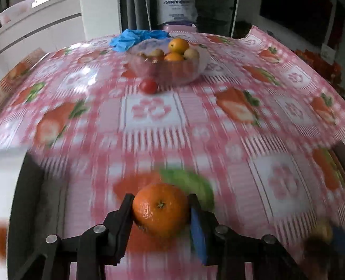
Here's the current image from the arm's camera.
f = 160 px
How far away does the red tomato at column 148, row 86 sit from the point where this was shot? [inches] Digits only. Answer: 8.1
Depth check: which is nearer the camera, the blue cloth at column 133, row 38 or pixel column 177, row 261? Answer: pixel column 177, row 261
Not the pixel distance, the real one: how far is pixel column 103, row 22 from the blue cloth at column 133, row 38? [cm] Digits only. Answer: 87.3
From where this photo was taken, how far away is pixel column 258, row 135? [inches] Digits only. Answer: 7.2
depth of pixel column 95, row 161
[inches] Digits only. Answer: 5.7
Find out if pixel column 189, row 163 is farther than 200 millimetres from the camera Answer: No
